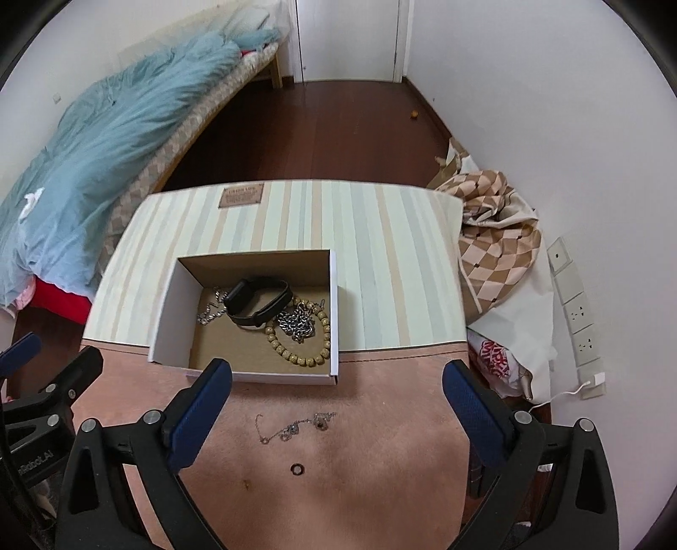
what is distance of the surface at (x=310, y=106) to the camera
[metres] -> 1.445 m
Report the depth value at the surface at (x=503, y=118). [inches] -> 26.1 in
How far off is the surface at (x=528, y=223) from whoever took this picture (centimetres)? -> 54.9 cm
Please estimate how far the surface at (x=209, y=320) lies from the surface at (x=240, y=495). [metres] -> 0.208 m
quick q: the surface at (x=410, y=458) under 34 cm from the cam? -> yes
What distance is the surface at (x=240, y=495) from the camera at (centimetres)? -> 19.7 cm
